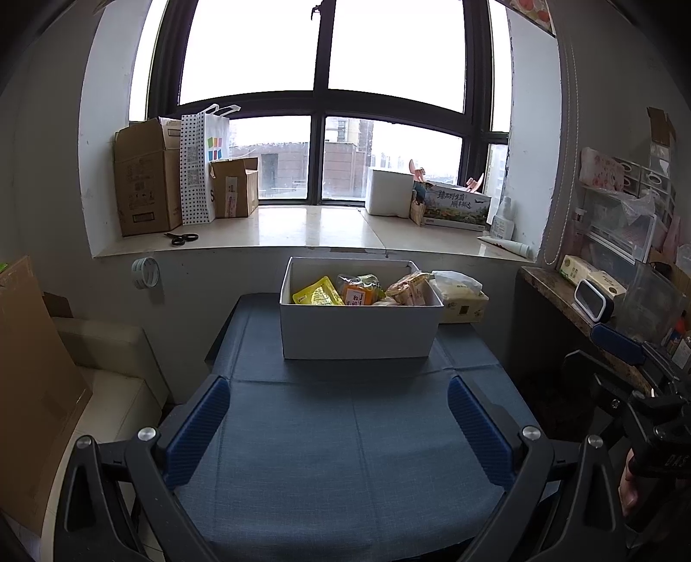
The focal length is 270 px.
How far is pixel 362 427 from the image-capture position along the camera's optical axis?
365 millimetres

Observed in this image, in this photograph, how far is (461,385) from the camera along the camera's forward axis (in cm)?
9.6

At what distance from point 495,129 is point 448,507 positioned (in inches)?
52.92

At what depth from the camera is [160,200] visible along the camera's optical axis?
67.6 centimetres

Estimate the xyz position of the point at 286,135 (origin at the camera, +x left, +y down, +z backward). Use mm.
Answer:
(228, -703, -963)

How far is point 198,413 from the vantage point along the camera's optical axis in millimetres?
81

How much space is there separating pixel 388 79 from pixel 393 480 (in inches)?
51.99

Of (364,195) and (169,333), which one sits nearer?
(169,333)

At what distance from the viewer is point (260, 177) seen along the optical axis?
3.429 feet

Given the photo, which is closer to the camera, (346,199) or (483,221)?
(483,221)

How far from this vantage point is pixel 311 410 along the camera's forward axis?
1.262 feet

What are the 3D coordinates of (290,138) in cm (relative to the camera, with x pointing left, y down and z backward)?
(21.2, -68.8, -97.3)

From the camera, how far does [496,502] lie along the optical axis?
0.236 meters

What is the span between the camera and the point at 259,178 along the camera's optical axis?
3.432 feet

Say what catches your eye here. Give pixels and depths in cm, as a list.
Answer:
- bare blue cloth-covered table (346, 453): 32.4 cm
- yellow pouch (317, 293): 55.0 cm

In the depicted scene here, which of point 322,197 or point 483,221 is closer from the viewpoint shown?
point 483,221

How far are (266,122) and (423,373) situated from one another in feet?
3.628

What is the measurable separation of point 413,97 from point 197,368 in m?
1.395
